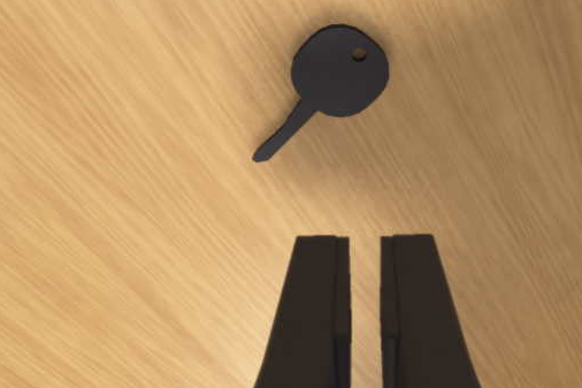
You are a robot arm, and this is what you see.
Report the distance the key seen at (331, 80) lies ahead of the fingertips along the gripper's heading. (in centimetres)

7.1

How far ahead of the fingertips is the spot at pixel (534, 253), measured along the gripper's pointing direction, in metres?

0.078

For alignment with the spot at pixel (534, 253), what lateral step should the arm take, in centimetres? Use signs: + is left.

-6.1

